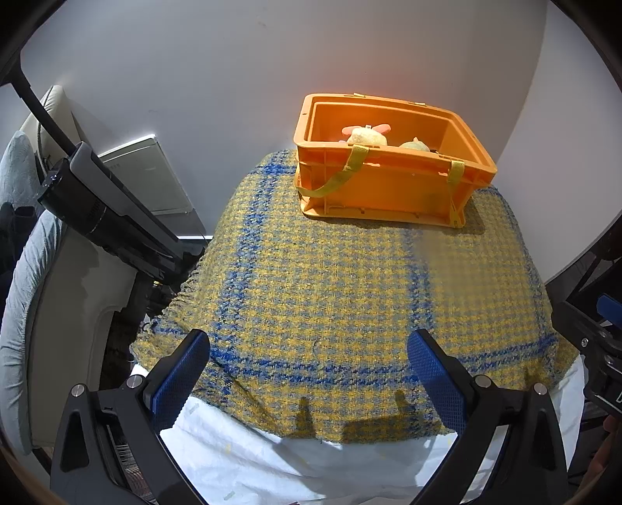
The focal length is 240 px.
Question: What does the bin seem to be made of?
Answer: It seems to be made of plastic.

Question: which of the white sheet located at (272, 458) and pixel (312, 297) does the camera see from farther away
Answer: pixel (312, 297)

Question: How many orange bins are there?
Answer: There is one orange bin.

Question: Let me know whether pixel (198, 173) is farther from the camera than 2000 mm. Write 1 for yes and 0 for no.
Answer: 0

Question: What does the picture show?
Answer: Two black gripper arms with blue pads reach toward a yellow and blue checked cloth, on which sits an orange bin with soft-looking pale items inside, near a plain wall.

